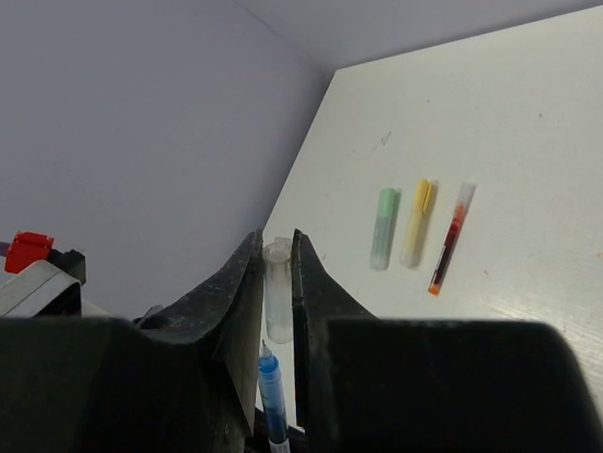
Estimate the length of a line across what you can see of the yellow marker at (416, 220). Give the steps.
Real size ≈ 11.4 cm
Opposite edges: (408, 265), (425, 180)
Size in the image = √((425 - 408)² + (265 - 180)²) = 87 px
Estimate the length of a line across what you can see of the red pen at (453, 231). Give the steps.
Real size ≈ 14.0 cm
Opposite edges: (433, 293), (469, 184)
Size in the image = √((469 - 433)² + (293 - 184)²) = 115 px
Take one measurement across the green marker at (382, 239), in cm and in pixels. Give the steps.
Real size ≈ 11.8 cm
Opposite edges: (378, 270), (389, 188)
Size in the image = √((389 - 378)² + (270 - 188)²) = 83 px
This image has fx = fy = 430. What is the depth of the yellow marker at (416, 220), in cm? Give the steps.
Depth = focal length × real size / size in the image = 430 × 11.4 / 87 = 56.3 cm
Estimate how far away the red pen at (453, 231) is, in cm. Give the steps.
Depth = focal length × real size / size in the image = 430 × 14.0 / 115 = 52.3 cm
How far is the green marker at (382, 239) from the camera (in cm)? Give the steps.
Depth = focal length × real size / size in the image = 430 × 11.8 / 83 = 61.1 cm
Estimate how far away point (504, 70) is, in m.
0.56
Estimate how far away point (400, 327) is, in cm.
3.4
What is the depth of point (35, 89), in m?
0.69
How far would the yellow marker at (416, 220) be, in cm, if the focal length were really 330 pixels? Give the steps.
Depth = focal length × real size / size in the image = 330 × 11.4 / 87 = 43.2 cm
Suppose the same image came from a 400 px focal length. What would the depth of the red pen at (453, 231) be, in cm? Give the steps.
Depth = focal length × real size / size in the image = 400 × 14.0 / 115 = 48.7 cm
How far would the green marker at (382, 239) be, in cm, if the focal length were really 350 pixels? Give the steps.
Depth = focal length × real size / size in the image = 350 × 11.8 / 83 = 49.8 cm
